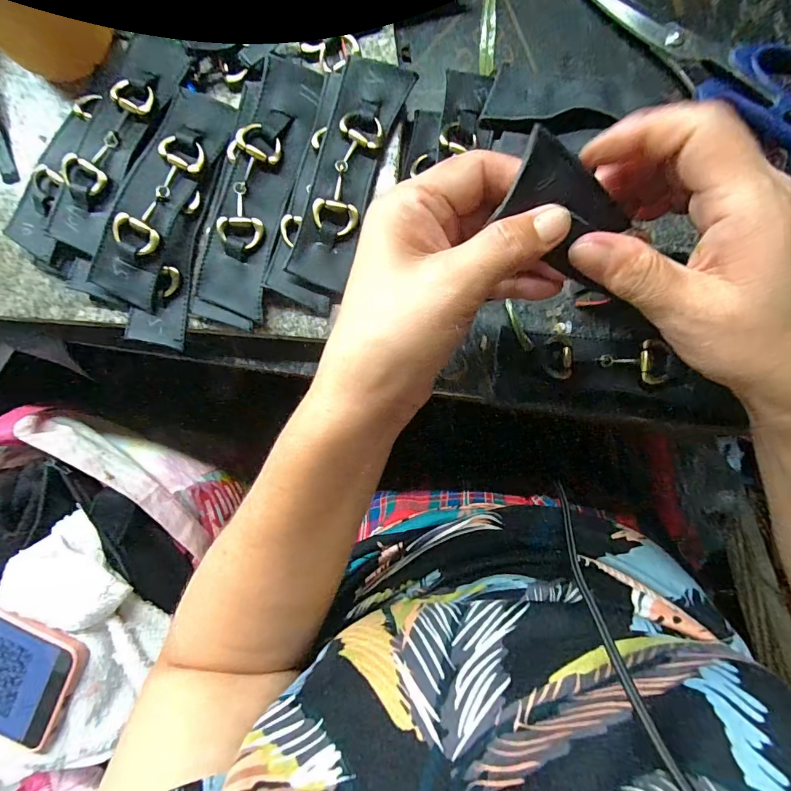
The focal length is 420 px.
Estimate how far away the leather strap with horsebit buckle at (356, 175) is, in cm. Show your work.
Opposite edges: (383, 62), (307, 286)
Real span ≈ 13.6 cm
Span in pixels = √((383 − 307)² + (286 − 62)²) = 237 px
Distance from the camera = focal length × real span ÷ span in pixels = 420 × 13.6 ÷ 237 = 24.1 cm
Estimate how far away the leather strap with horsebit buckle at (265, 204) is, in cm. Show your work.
Opposite edges: (291, 58), (223, 312)
Real span ≈ 15.3 cm
Span in pixels = √((291 − 223)² + (312 − 58)²) = 263 px
Distance from the camera = focal length × real span ÷ span in pixels = 420 × 15.3 ÷ 263 = 24.4 cm
